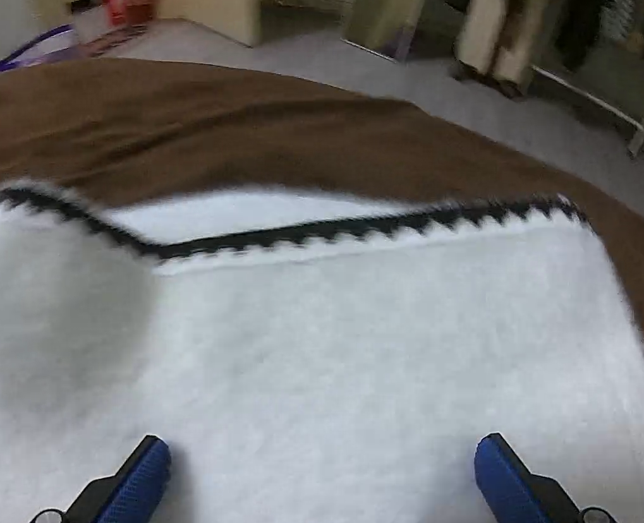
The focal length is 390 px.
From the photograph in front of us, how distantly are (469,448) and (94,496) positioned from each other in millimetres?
107

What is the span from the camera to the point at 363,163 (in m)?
0.193

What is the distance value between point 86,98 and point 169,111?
76 mm

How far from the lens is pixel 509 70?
1226 millimetres

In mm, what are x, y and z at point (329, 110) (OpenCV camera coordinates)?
(4, -91, 220)

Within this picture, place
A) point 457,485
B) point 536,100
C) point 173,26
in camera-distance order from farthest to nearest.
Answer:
point 173,26 → point 536,100 → point 457,485

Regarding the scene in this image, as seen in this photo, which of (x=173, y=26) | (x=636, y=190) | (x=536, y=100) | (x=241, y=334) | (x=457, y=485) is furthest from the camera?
(x=173, y=26)

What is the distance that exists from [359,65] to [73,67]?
125.7 centimetres

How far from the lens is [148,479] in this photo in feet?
0.272

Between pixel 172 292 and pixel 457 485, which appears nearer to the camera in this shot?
pixel 457 485

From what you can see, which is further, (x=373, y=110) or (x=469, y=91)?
(x=469, y=91)

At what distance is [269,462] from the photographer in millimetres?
100

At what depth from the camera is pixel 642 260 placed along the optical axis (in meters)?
0.168

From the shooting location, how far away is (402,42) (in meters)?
1.366

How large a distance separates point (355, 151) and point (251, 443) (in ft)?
0.501

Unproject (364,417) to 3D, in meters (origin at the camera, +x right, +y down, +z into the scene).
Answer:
(0.013, 0.047, 0.110)

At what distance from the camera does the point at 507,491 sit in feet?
0.256

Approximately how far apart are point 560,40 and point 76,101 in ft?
5.254

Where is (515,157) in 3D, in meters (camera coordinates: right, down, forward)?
(0.119, -0.069, 0.215)

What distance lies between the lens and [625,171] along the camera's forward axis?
114.0cm

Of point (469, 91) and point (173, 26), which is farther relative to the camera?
point (173, 26)

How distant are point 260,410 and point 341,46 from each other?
164.7 cm

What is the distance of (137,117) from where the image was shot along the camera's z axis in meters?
0.193
